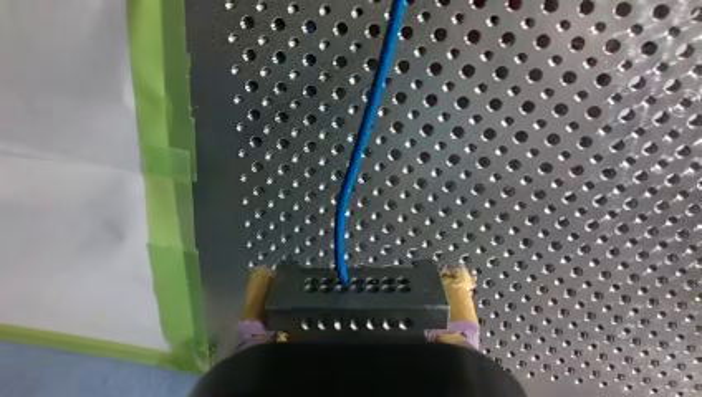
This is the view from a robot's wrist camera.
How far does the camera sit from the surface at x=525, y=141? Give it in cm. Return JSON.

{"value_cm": 32.6}

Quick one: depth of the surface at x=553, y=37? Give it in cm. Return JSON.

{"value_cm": 28.4}

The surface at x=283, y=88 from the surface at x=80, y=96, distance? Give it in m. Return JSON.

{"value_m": 0.143}

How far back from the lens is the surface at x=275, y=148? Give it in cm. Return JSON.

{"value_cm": 35.5}

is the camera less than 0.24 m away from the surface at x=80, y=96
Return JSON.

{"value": false}

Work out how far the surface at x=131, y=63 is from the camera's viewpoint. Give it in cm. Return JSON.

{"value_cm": 32.5}

